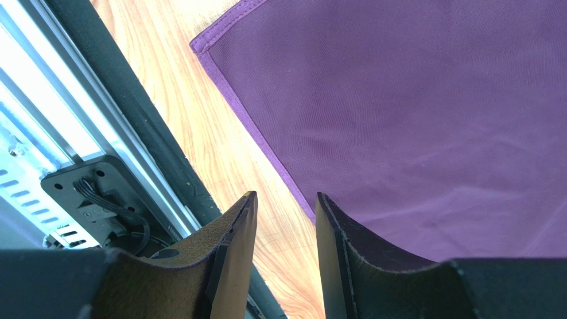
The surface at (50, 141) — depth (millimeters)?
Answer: roughly 220 mm
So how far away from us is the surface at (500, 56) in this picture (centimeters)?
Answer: roughly 18.9 cm
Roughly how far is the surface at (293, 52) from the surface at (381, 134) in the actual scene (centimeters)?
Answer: roughly 9.2 cm
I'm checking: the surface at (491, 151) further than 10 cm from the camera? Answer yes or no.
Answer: yes
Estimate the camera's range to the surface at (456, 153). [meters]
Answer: roughly 0.231 m
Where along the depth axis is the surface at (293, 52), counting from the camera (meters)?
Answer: roughly 0.186 m
